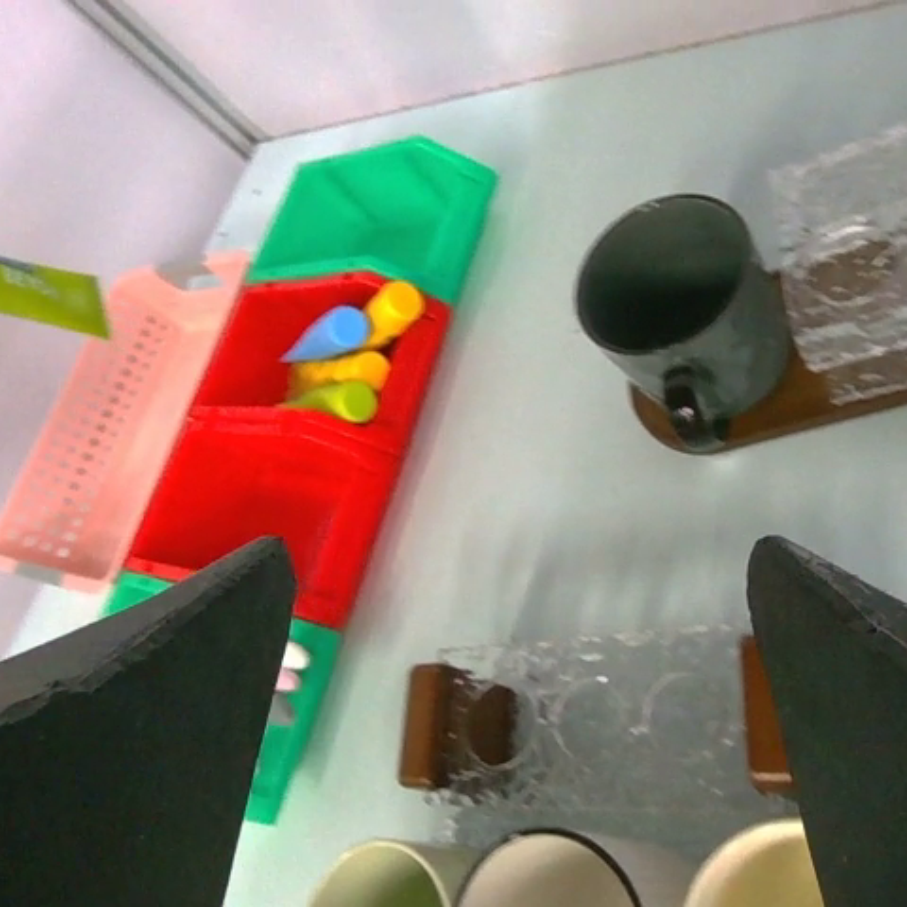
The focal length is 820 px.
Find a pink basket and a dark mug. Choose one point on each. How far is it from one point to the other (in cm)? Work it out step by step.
Pink basket: at (87, 477), depth: about 75.9 cm
Dark mug: at (677, 293), depth: about 44.3 cm
Gap in the image plane: about 50.3 cm
Depth gap = 75.9 - 44.3 = 31.6 cm
Distance = sqrt(gap in the image plane^2 + depth gap^2) = sqrt(50.3^2 + 31.6^2) = 59.4 cm
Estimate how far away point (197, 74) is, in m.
0.874
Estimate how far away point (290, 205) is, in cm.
67.7
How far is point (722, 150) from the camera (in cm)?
55.0
